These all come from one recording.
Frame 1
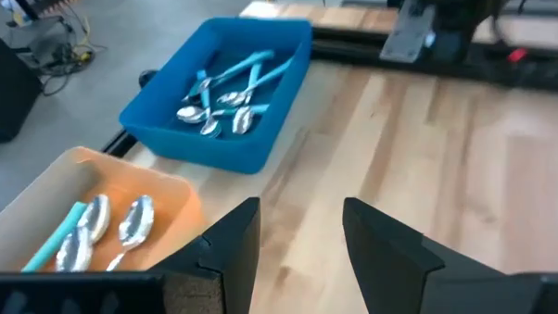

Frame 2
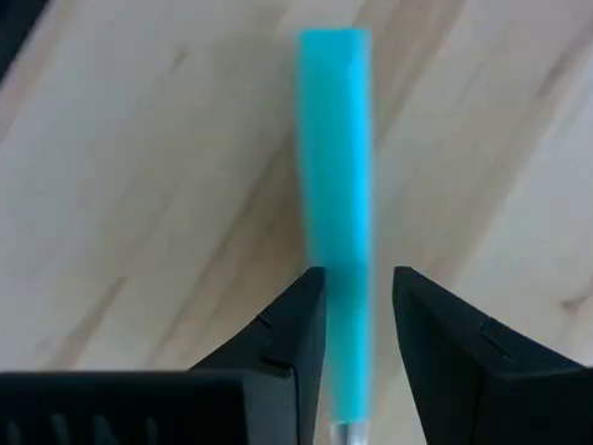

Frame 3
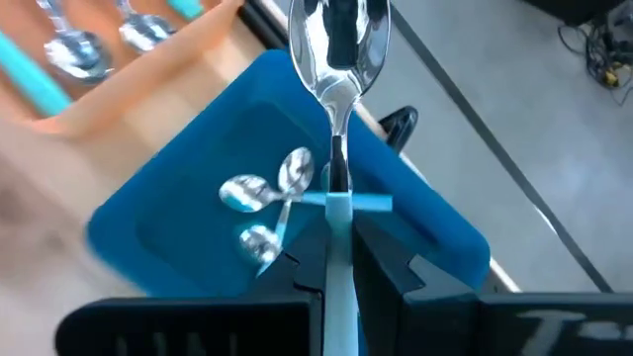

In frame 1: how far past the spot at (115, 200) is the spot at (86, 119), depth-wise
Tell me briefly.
1628 millimetres more distance.

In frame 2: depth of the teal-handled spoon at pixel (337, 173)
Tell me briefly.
Roughly 106 millimetres from the viewpoint.

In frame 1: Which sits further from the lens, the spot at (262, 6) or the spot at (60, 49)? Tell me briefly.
The spot at (60, 49) is the farther one.

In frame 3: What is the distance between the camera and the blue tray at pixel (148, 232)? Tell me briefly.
Close to 250 millimetres.

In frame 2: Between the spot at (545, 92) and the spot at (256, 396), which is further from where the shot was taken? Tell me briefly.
The spot at (545, 92), by depth.

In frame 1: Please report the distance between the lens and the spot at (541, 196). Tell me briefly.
Roughly 292 millimetres from the viewpoint.

